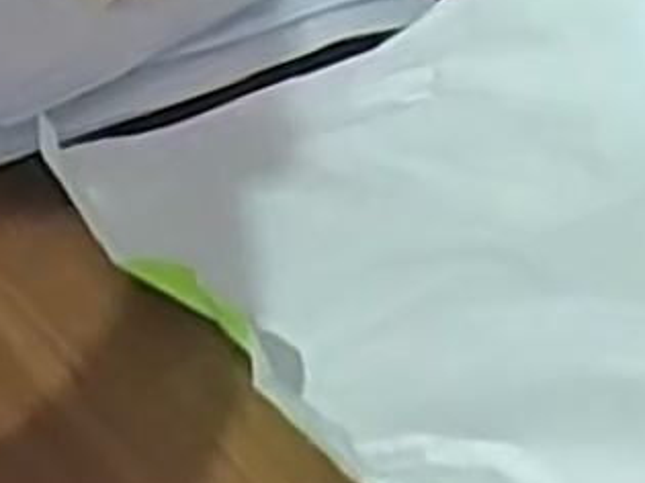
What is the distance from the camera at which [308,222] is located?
26.89 inches

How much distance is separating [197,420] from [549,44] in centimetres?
29.1

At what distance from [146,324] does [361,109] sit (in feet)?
0.540

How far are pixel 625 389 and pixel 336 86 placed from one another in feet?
0.784

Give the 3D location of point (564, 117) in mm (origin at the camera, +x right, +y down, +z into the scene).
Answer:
(123, -63, 734)

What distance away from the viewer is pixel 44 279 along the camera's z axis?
2.223 feet

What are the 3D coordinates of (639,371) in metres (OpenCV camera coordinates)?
(0.128, 0.053, 0.579)

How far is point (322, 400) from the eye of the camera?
0.582m

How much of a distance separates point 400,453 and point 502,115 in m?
0.253

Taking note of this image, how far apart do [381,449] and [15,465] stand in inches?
5.51

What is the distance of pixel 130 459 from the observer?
57.4 centimetres

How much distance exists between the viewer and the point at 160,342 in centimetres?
62.9

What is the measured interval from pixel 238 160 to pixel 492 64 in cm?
15.1

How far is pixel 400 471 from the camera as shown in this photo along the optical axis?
526 millimetres

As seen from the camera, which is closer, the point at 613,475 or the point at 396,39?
the point at 613,475

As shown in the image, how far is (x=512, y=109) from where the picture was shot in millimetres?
740

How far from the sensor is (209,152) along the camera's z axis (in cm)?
69.1

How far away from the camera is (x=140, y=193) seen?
0.663m

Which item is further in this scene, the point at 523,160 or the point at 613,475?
the point at 523,160

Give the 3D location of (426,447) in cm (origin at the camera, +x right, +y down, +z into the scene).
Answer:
(3.9, 7.6, 54.0)
